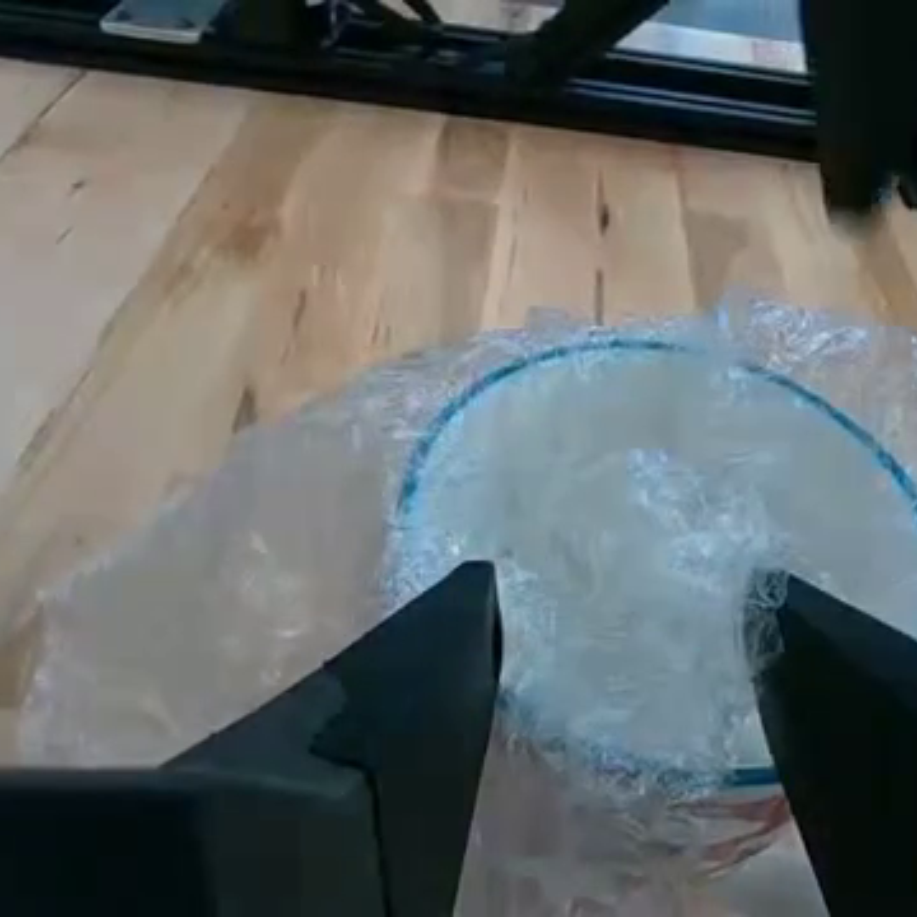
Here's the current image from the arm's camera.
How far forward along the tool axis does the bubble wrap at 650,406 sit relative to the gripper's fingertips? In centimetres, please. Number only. 4.2
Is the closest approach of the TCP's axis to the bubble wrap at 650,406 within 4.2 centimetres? Yes.
